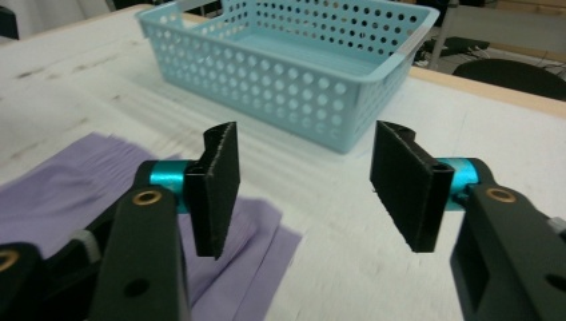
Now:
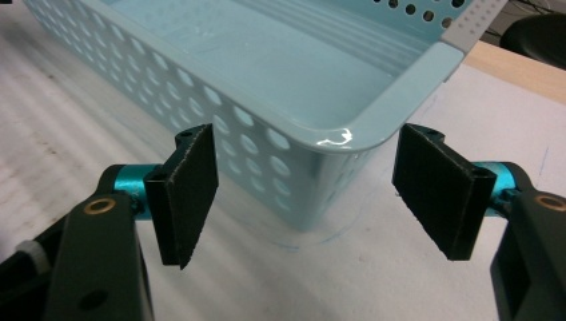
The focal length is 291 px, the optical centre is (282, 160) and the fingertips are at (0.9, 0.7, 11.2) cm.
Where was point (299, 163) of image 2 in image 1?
[347, 102]
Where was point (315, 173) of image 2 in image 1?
[356, 102]
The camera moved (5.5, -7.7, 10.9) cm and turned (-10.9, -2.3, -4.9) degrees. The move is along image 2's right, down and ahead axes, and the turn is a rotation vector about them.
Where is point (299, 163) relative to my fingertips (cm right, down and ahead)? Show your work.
Same point in image 1: (347, 102)
Lens distortion: small
With the camera's turn undone = (347, 102) rotated by (10.9, 2.3, 4.9) degrees = (371, 47)
Disparity in y = 47 - 163 = -116 px
Pixels from centre = 47 - 160 = -113 px
Depth = (focal length × move down - pixels from centre × move ahead) / disparity = (291 × (-7.7) - (-113) × 10.9) / (-116) = (-2240.7 - (-1231.7)) / (-116) = -1009 / (-116) = 8.7 cm
Right of the camera = (x - centre x) × depth / focal length = (299 - 282) × 8.7 / 291 = 0.5 cm
Down from the camera = (y - centre y) × depth / focal length = (163 - 160) × 8.7 / 291 = 0.1 cm
From the fingertips = (right, down, depth) - fingertips = (0.5, 0.1, 8.7) - (0.9, 0.7, 11.2) = (-0.4, -0.6, -2.5) cm
Between the fingers? maybe
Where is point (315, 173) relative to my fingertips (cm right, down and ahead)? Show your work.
Same point in image 1: (356, 102)
Lens distortion: small
With the camera's turn undone = (356, 102) rotated by (10.9, 2.3, 4.9) degrees = (381, 48)
Disparity in y = 48 - 173 = -125 px
Pixels from centre = 48 - 160 = -112 px
Depth = (focal length × move down - pixels from centre × move ahead) / disparity = (291 × (-7.7) - (-112) × 10.9) / (-125) = (-2240.7 - (-1220.8)) / (-125) = -1019.9 / (-125) = 8.2 cm
Right of the camera = (x - centre x) × depth / focal length = (315 - 282) × 8.2 / 291 = 0.9 cm
Down from the camera = (y - centre y) × depth / focal length = (173 - 160) × 8.2 / 291 = 0.4 cm
From the fingertips = (right, down, depth) - fingertips = (0.9, 0.4, 8.2) - (0.9, 0.7, 11.2) = (0.0, -0.3, -3.0) cm
Between the fingers? maybe
